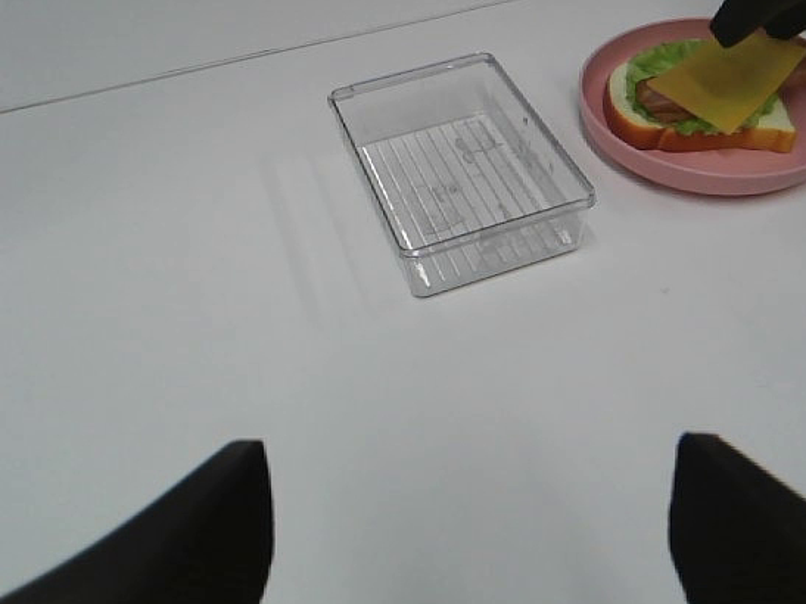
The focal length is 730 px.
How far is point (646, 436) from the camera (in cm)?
40.1
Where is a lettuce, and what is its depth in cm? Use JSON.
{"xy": [663, 56], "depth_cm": 59.6}
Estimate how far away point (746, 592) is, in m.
0.09
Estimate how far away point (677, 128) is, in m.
0.54
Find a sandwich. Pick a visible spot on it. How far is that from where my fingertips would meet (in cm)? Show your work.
Where the fingertips would meet: at (468, 487), depth: about 12.1 cm
Sandwich: at (744, 115), depth: about 53.8 cm
Ahead = object depth - fingertip depth = 53.8 - 12.1 = 41.7 cm
Right of the fingertips: about 20.3 cm
Down from the fingertips: about -16.5 cm
Total distance = sqrt(ahead^2 + right^2 + down^2) = sqrt(41.7^2 + 20.3^2 + (-16.5)^2) = 49.2 cm
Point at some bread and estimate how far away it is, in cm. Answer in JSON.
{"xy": [774, 133], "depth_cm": 54.0}
